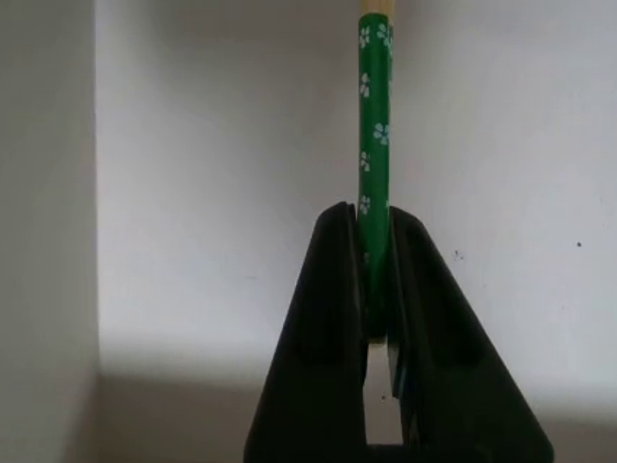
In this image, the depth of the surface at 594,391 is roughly 238 millimetres.
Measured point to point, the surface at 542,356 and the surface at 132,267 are 198 millimetres apart.
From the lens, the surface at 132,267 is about 208 millimetres away.
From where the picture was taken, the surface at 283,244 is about 206 millimetres away.
